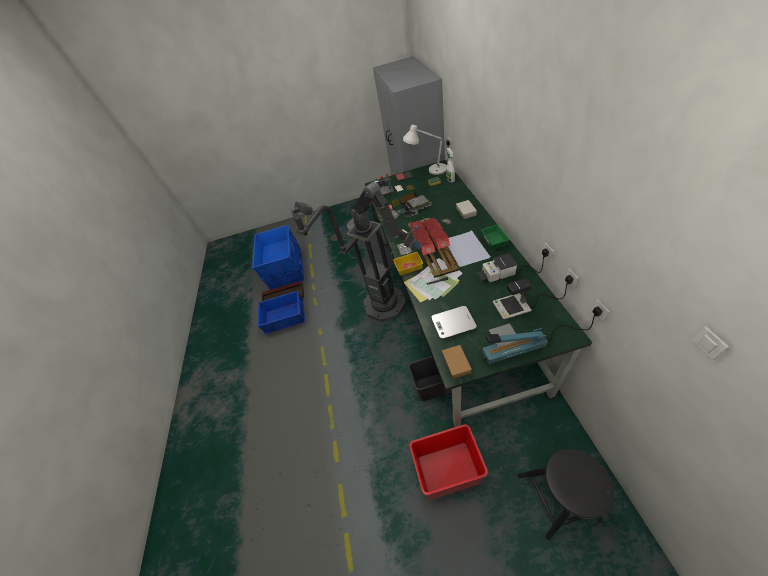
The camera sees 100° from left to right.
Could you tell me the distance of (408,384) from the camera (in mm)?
2491

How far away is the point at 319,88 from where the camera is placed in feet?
10.748

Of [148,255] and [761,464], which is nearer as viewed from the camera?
[761,464]

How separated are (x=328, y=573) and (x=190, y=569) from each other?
87.4 centimetres

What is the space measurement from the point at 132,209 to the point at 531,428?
147.34 inches

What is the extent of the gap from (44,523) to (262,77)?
11.639ft

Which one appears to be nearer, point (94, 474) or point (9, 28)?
point (94, 474)

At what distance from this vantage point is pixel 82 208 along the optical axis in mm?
2407

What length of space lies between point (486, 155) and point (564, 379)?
1.622m

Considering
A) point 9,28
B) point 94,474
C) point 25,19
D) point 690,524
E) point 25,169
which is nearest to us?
point 690,524

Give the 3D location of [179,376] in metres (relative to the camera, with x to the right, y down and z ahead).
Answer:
(-1.831, 0.792, 2.906)

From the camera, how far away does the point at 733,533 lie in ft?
4.027

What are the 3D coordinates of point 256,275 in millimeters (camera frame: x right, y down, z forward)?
(-1423, -140, 3623)

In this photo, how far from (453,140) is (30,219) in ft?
9.924

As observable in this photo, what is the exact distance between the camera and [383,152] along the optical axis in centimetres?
391.0

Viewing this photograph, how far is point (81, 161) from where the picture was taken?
99.69 inches

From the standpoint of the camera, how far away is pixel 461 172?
9.401 feet

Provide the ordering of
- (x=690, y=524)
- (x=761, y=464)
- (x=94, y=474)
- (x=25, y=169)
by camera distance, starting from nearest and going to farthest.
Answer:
(x=761, y=464) → (x=690, y=524) → (x=94, y=474) → (x=25, y=169)

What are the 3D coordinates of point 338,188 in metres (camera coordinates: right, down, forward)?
(-0.576, -1.259, 4.107)

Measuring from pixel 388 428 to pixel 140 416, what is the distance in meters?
1.806

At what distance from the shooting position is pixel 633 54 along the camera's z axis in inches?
41.69

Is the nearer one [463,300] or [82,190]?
[463,300]

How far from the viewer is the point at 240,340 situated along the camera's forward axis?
306.1 cm
